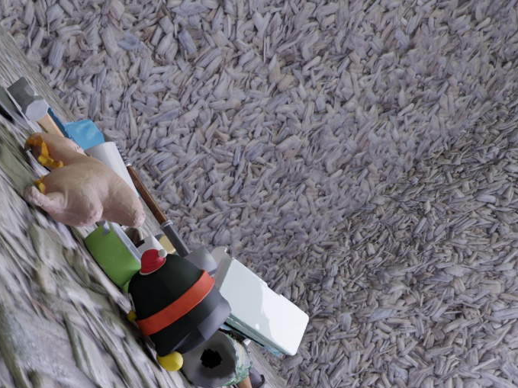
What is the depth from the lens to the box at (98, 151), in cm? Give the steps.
Edges: (48, 113), (135, 187)
Physical size across the view ≈ 23.9 cm
Size in the image = √((135 − 48)² + (187 − 113)²) = 114 px
Focal length ≈ 700 px
Distance = focal length × physical size ÷ size in the image = 700 × 23.9 ÷ 114 = 146.8 cm
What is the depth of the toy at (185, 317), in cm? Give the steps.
Edges: (142, 252), (219, 328)
Physical size across the view ≈ 11.5 cm
Size in the image = √((219 − 142)² + (328 − 252)²) = 108 px
Distance = focal length × physical size ÷ size in the image = 700 × 11.5 ÷ 108 = 74.5 cm
